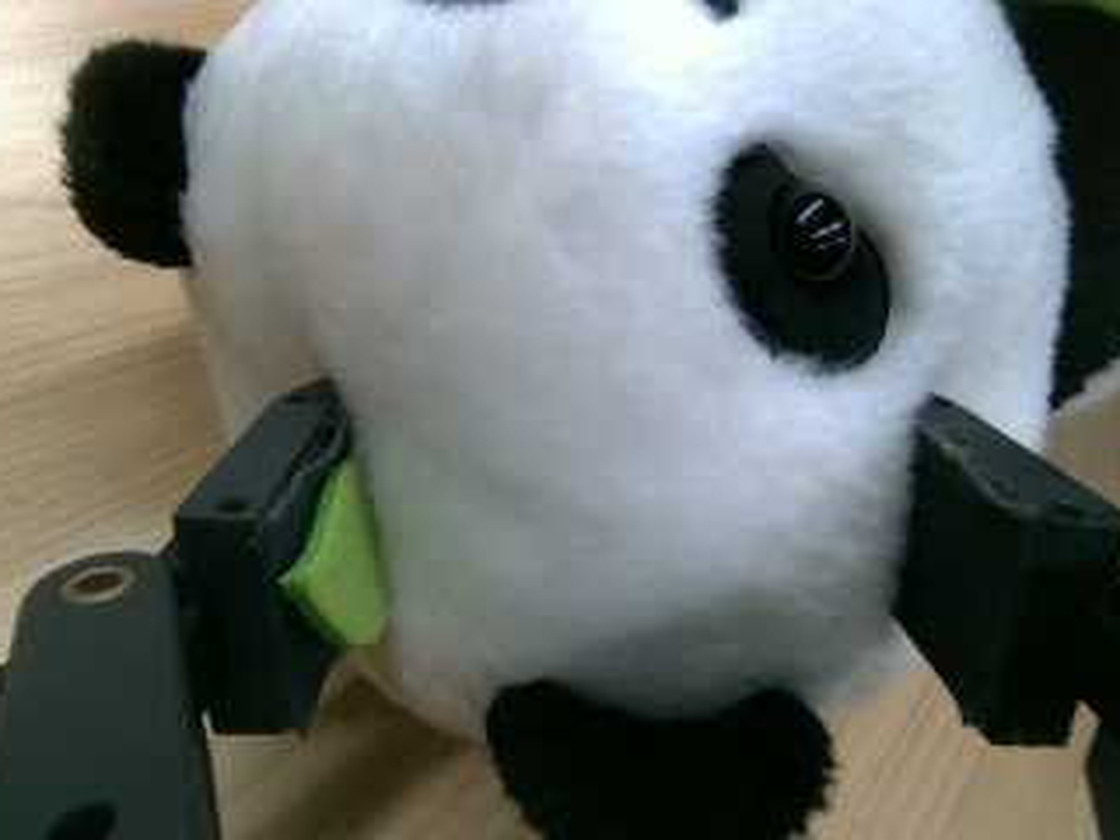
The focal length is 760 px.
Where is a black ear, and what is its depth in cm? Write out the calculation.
Pixel: (124, 148)
Endpoints: (121, 254), (136, 45)
Span in the image = √((136 - 121)² + (254 - 45)²) = 210 px
True span ≈ 3.2 cm
Distance from the camera = focal length · true span / span in the image = 760 · 3.2 / 210 = 11.6 cm
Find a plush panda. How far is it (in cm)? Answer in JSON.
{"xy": [635, 236], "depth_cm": 8.2}
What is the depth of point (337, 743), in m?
0.120
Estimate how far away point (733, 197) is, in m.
0.084
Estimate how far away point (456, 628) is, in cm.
9.9
